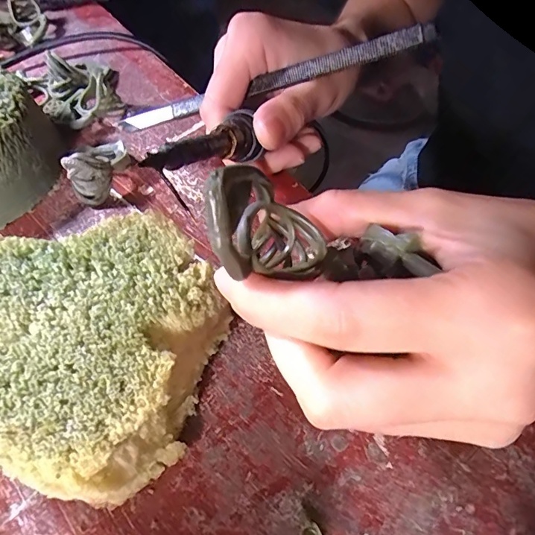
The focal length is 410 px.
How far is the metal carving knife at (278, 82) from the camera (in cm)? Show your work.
Edge pixels: (125, 130), (434, 29)
Physical span across the view ~ 15.9 cm
Span in pixels = sqrt((434 - 125)**2 + (130 - 29)**2) = 325 px
Depth = focal length * physical span / span in pixels = 410 * 15.9 / 325 = 20.1 cm
